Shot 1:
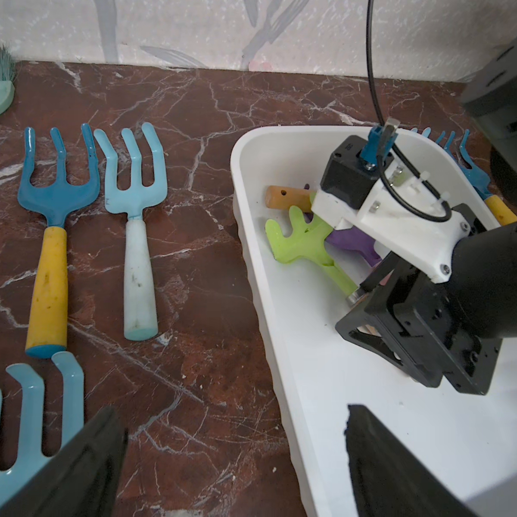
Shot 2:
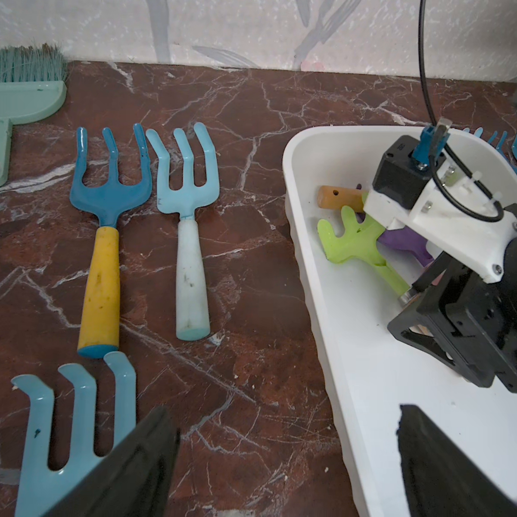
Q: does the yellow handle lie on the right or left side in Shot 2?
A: Left
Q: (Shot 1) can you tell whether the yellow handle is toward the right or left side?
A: Left
